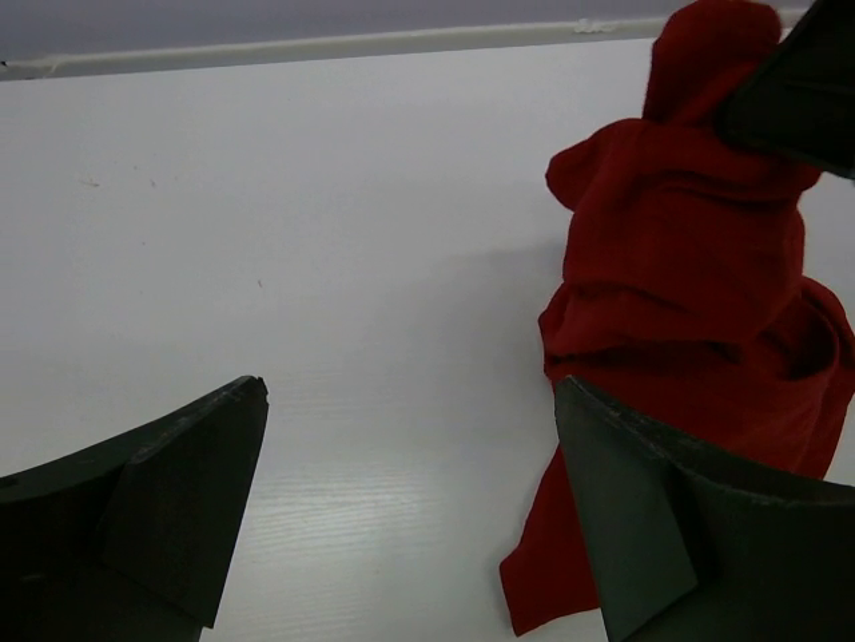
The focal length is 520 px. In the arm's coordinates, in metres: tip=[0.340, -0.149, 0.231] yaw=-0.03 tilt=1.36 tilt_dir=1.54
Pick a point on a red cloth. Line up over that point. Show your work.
Red cloth: at (684, 308)
Spot straight below the gripper: (423, 502)
Error right in the image ≈ 0.126 m
Error up in the image ≈ 0.067 m
Image right, in the arm's axes = (cos(yaw), sin(yaw)) = (cos(-0.03), sin(-0.03)) = (1.000, -0.030)
Image up, in the arm's axes = (-sin(yaw), cos(yaw)) = (0.030, 1.000)
Move = error right · image right + error up · image up = 0.126 · (1.000, -0.030) + 0.067 · (0.030, 1.000) = (0.128, 0.063) m
Target = tip + move = (0.340, -0.149) + (0.128, 0.063) = (0.468, -0.086) m
Distance to move = √(0.128² + 0.063²) = 0.143 m
Already lined up (within 0.02 m)? 0.143 ≥ 0.02, so no
